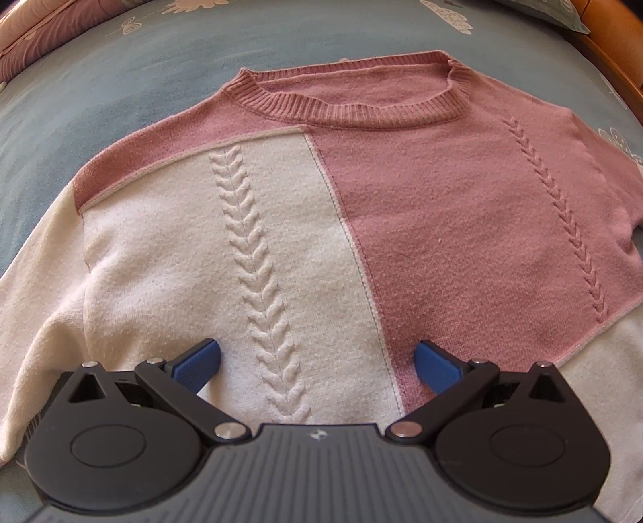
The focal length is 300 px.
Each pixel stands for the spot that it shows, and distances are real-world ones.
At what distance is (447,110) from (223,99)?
175mm

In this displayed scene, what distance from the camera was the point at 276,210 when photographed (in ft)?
0.545

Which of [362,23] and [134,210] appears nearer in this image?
[134,210]

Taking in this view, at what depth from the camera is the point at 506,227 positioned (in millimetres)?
166

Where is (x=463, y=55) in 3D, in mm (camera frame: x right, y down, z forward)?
(171, -255, 254)

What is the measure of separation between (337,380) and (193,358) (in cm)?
6.6

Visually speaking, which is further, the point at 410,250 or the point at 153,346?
the point at 410,250

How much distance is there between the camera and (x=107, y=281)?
0.130 m

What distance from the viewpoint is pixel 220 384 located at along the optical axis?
132 millimetres

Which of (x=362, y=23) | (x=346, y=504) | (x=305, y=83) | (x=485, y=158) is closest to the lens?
(x=346, y=504)

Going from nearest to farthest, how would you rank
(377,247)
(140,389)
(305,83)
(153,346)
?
(140,389), (153,346), (377,247), (305,83)

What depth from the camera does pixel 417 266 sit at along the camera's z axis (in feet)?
0.507

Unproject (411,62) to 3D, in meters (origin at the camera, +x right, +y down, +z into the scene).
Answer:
(0.088, -0.198, 0.224)

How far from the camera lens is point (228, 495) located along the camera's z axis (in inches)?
1.52

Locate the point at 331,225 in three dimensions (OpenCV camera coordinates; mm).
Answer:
(7, -25, 164)

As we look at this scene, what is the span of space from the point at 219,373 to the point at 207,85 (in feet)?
0.768

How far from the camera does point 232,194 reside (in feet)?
0.556

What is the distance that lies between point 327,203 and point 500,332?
0.404ft

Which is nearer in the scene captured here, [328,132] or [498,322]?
[498,322]

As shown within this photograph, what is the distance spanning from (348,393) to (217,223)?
0.115 m

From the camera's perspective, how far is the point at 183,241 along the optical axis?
0.513ft

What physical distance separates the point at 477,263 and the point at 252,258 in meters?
0.127

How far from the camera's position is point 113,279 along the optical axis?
13.1cm
